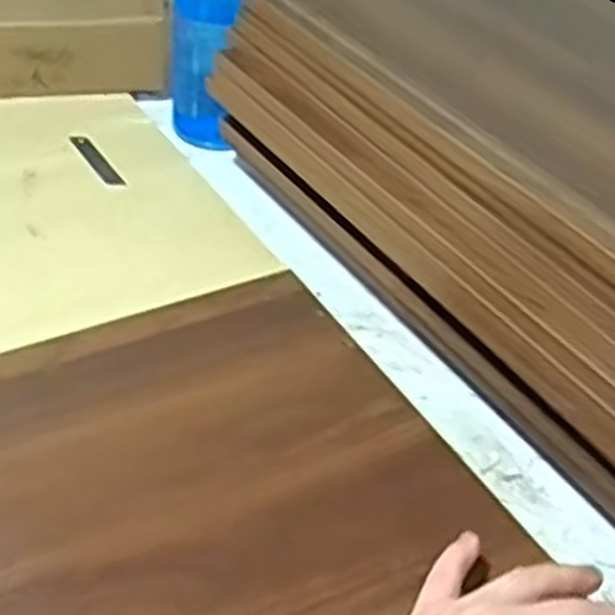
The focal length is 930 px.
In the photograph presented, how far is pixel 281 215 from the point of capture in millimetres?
894

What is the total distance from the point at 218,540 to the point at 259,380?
4.46 inches

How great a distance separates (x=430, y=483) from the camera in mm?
501

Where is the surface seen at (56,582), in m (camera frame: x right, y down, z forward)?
(-0.119, 0.130, 0.438)

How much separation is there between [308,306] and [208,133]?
40.9cm

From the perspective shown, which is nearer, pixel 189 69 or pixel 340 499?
pixel 340 499

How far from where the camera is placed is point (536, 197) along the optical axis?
1.881ft

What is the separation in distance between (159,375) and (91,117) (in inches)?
19.38

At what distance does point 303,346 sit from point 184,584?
18.1 centimetres

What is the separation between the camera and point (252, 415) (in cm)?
53.2

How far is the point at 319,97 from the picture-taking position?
72.6cm

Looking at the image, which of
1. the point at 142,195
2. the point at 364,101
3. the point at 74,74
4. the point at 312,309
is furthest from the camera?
the point at 74,74

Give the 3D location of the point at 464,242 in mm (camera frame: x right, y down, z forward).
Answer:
(103, -44, 624)

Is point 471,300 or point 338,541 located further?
point 471,300

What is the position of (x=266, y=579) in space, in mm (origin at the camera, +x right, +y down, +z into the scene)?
(-20, 130, 451)

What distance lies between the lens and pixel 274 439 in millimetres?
520

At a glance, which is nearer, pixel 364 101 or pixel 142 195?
pixel 364 101

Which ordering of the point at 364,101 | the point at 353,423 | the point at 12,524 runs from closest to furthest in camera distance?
the point at 12,524
the point at 353,423
the point at 364,101

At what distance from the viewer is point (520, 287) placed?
586mm

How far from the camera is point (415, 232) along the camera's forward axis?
66.5cm

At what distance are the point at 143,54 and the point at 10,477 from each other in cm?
66.0

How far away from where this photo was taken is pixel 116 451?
0.50m

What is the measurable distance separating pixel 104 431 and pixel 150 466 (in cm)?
3.8
